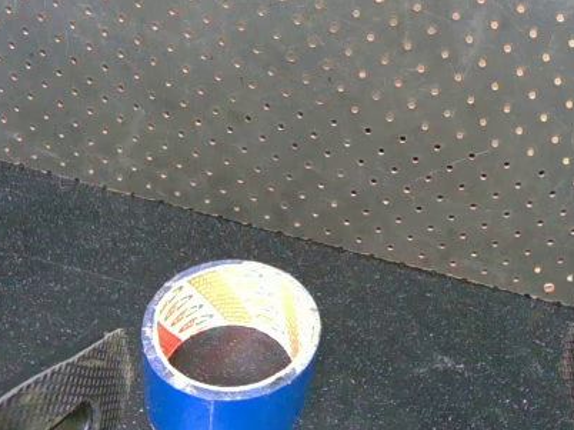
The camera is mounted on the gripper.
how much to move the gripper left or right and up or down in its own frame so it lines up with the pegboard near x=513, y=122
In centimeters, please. 10.9 cm right, then 3.6 cm down
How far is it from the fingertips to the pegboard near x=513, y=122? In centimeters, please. around 25.8 cm
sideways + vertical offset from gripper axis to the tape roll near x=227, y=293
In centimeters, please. 7.3 cm left, then 10.9 cm down
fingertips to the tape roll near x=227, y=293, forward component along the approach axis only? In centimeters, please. around 13.8 cm
